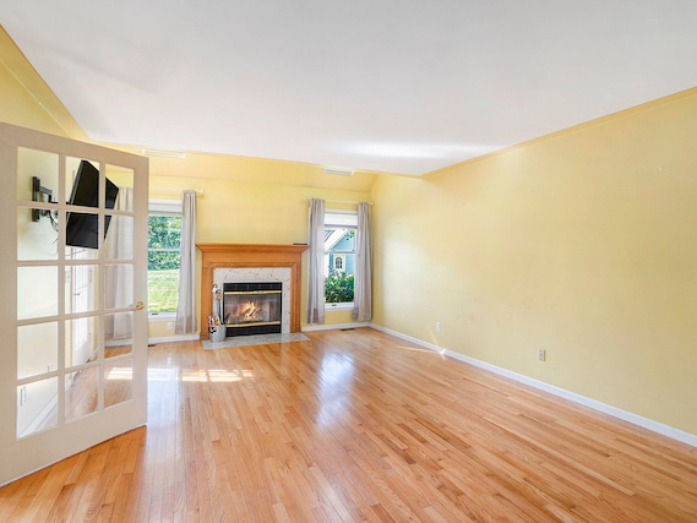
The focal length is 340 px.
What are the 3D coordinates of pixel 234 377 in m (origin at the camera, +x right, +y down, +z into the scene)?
(-1.25, 1.28, 3.75)

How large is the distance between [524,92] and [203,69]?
2212 millimetres

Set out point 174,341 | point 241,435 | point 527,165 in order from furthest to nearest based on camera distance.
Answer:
point 174,341, point 527,165, point 241,435

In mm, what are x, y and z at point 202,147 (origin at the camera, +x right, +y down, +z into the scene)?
(-1628, -1267, 3801)

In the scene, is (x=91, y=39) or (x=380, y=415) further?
(x=380, y=415)

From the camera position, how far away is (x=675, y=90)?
246cm

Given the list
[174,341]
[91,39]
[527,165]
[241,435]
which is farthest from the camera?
[174,341]

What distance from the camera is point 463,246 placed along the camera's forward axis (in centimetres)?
454

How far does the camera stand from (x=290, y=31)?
1.83 meters

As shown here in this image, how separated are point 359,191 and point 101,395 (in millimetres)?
5082

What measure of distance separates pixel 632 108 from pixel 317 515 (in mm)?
3624

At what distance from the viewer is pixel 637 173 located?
9.47 feet

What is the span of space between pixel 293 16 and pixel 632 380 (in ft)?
11.9

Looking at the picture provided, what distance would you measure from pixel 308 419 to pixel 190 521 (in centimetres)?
121

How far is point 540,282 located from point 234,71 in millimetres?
3399

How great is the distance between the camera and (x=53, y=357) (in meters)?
2.78

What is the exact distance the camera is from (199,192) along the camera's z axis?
5296mm

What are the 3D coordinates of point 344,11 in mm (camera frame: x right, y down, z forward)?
(-20, -1206, 1663)

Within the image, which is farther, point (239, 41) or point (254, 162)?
point (254, 162)

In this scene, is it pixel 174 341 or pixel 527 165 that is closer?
pixel 527 165

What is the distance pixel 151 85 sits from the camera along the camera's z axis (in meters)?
2.42

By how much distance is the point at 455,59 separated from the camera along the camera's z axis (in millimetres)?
2071

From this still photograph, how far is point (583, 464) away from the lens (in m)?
2.30
